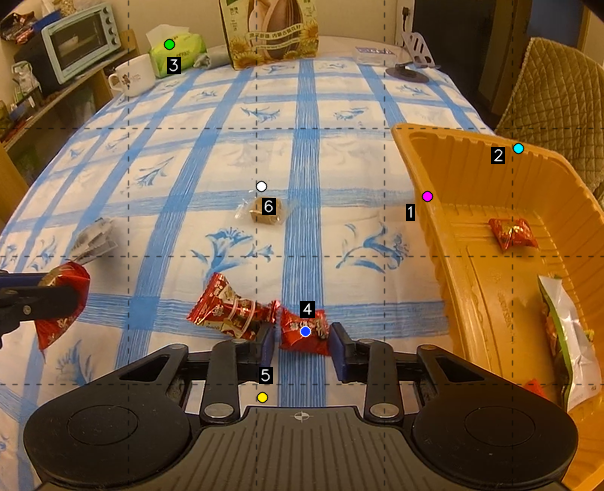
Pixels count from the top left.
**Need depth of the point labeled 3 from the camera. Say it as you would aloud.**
four hundred eighty-seven millimetres

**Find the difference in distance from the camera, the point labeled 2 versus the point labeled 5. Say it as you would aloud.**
thirty-four millimetres

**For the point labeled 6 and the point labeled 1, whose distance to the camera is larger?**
the point labeled 6

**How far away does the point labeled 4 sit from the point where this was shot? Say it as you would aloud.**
one hundred forty-six millimetres

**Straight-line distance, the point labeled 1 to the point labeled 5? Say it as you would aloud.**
one hundred fifty-one millimetres

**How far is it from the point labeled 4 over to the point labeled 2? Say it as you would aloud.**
two hundred forty-seven millimetres

